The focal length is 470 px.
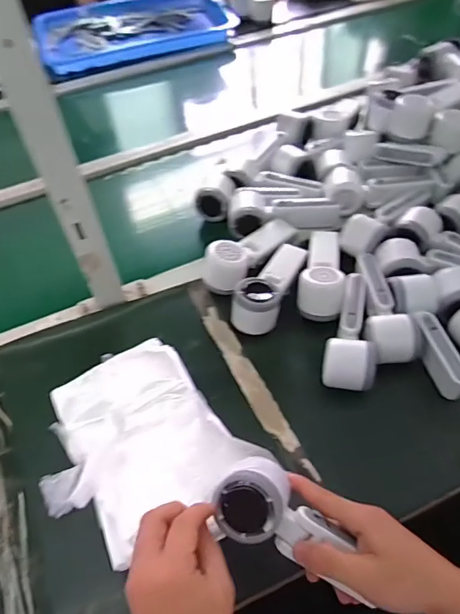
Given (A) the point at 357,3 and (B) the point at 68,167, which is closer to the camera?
(B) the point at 68,167

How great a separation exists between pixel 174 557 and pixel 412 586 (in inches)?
7.10

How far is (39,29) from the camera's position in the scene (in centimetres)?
129.3

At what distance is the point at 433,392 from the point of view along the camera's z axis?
560 millimetres

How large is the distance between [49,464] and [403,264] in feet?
1.634

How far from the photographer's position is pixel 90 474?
1.454 feet

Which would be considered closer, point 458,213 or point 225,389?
point 225,389

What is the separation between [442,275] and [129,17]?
113.2 centimetres

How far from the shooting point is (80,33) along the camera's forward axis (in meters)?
1.305

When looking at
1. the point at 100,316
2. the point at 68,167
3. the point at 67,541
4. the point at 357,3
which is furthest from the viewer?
the point at 357,3

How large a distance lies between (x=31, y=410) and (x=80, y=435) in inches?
4.59

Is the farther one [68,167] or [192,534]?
[68,167]

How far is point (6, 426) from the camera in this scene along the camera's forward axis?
0.544 meters

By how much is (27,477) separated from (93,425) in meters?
0.107

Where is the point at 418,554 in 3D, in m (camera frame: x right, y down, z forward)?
(0.147, 0.193, 0.346)

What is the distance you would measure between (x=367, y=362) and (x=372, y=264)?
6.75 inches

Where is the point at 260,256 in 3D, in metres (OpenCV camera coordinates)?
(0.044, -0.067, 0.676)

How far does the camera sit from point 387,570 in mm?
336

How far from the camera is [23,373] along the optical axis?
588 mm

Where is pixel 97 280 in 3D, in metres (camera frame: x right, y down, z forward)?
(-0.170, -0.031, 0.615)

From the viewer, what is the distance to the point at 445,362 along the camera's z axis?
534mm

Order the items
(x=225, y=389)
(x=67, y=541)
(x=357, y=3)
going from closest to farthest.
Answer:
(x=67, y=541)
(x=225, y=389)
(x=357, y=3)

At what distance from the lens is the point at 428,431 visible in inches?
22.33
